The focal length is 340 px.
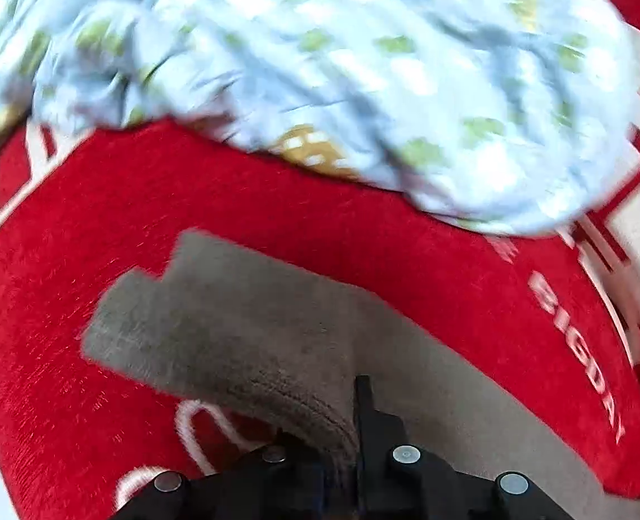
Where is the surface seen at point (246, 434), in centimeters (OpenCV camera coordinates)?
(-2.5, 5.6, 10.1)

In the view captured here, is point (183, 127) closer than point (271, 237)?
No

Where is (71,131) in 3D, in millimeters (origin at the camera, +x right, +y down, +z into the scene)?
(-155, -84, 163)

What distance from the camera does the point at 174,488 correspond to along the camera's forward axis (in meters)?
0.058

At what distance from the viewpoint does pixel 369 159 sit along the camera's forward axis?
6.98 inches

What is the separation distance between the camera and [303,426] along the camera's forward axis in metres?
0.074

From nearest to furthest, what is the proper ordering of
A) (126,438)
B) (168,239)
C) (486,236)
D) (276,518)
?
(276,518) < (126,438) < (168,239) < (486,236)

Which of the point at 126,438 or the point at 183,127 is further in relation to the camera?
the point at 183,127

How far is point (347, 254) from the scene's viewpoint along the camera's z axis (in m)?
0.154

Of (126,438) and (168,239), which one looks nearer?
(126,438)

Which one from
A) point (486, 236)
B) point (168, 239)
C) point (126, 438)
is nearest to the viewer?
point (126, 438)

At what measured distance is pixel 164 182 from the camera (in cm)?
15.4

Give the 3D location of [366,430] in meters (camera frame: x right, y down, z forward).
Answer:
(0.012, 0.044, 0.080)

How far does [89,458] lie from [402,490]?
10.2 centimetres

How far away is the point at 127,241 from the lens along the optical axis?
0.435 feet

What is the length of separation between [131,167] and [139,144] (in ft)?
0.061

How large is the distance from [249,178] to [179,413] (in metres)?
0.112

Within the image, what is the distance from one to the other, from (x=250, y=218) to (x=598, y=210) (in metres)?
0.347

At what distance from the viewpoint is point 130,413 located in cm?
9.8

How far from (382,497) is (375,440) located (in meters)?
0.017

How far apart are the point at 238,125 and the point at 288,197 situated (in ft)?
0.169

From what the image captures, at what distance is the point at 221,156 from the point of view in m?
0.170

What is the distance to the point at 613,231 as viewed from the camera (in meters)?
0.267
